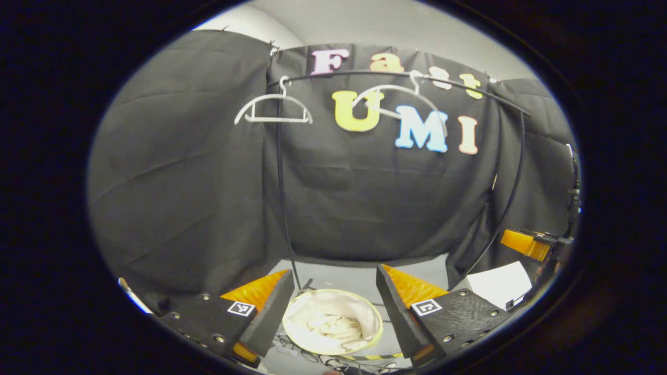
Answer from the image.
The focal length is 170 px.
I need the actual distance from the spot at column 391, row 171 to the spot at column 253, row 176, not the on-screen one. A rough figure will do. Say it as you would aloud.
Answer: nine hundred seventy-one millimetres
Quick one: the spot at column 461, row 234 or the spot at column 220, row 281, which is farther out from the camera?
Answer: the spot at column 461, row 234
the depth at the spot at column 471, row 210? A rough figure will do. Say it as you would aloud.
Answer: one thousand two millimetres
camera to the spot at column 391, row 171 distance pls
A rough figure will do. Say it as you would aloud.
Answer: one thousand thirty-seven millimetres
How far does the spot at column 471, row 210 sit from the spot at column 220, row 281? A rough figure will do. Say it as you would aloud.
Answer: two thousand seventy-three millimetres
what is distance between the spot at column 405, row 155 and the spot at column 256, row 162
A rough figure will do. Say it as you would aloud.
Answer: one thousand forty-one millimetres
